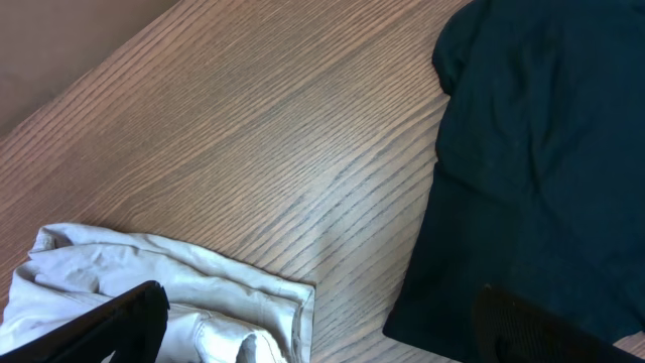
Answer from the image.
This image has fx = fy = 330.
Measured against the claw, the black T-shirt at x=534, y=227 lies right.
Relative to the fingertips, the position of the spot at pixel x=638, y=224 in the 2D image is higher.
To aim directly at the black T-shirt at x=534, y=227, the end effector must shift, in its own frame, down.
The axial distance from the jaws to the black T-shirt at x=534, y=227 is 150 mm.
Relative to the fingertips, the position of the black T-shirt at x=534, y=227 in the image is higher.
